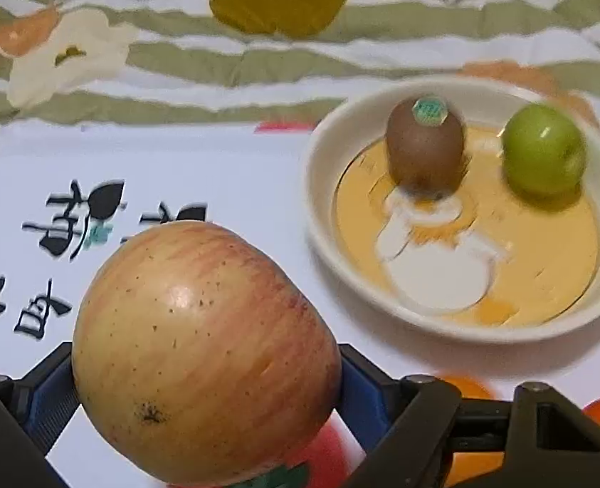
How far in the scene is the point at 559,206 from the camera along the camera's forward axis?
0.955 ft

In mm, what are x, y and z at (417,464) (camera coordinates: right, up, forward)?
(18, -31, 71)

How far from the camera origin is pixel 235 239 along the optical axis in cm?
11.7

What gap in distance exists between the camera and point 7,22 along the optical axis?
997 millimetres

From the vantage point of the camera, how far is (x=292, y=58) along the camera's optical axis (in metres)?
0.759

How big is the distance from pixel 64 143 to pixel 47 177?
45mm

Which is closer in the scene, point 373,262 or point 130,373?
point 130,373

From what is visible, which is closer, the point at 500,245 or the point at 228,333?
the point at 228,333

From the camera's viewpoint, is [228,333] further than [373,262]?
No

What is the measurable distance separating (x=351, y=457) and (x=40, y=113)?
0.740 metres

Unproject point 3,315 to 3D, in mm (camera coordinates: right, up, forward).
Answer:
(-170, -43, 272)

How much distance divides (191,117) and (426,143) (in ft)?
1.613

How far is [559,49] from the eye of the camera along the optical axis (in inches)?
26.77

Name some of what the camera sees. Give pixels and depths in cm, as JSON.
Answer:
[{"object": "kiwi", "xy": [426, 144], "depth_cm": 28.8}, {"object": "large red-yellow apple", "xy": [205, 350], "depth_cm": 9.7}, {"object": "small green fruit", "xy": [544, 152], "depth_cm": 27.1}]

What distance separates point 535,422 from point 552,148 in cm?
22.5

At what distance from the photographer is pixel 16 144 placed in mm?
393

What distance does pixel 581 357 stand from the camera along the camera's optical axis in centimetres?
23.6

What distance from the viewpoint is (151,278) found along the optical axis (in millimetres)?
104
